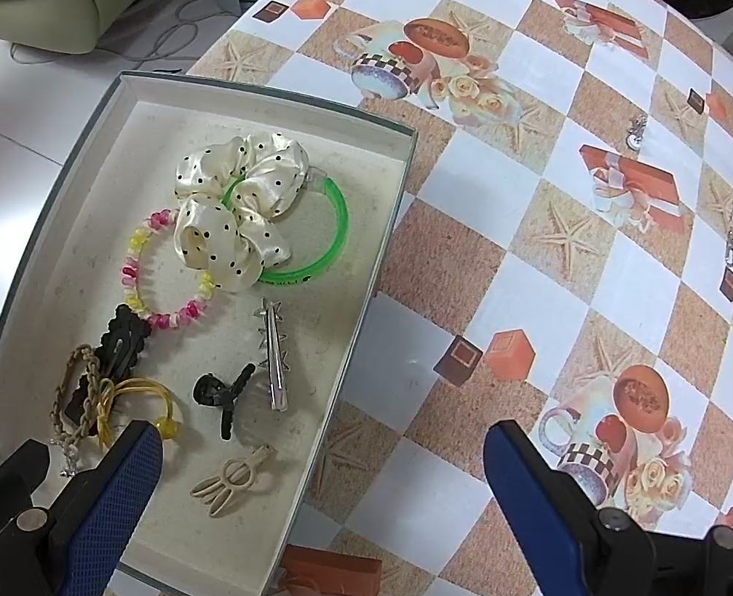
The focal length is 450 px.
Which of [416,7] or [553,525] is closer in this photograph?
[553,525]

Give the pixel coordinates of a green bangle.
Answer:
(338, 242)

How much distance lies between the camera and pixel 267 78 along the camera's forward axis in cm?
29.5

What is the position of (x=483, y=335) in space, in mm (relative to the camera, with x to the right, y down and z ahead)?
(70, 22, 261)

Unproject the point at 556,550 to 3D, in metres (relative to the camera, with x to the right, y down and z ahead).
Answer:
(0.040, 0.051, 0.075)

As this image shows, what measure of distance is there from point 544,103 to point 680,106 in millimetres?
161

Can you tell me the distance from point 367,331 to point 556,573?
7.61 inches

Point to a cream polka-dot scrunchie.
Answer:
[235, 200]

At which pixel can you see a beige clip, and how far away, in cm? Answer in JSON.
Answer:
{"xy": [235, 476], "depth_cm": 22.8}

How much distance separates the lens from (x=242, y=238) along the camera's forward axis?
8.63 inches

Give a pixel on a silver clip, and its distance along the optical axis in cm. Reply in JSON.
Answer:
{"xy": [273, 356], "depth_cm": 24.4}

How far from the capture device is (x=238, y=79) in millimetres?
293

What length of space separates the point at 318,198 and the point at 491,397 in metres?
0.159

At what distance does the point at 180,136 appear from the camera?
0.912 ft

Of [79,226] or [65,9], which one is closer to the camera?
[79,226]

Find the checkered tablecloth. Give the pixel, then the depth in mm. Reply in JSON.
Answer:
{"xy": [552, 218], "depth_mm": 280}

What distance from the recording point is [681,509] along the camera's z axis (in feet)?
0.787

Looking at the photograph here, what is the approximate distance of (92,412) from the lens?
0.222 m

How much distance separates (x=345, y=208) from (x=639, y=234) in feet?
0.701

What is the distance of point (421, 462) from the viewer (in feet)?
0.799

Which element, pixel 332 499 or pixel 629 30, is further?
pixel 629 30

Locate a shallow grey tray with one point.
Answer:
[393,186]

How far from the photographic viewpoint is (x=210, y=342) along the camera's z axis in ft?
0.810
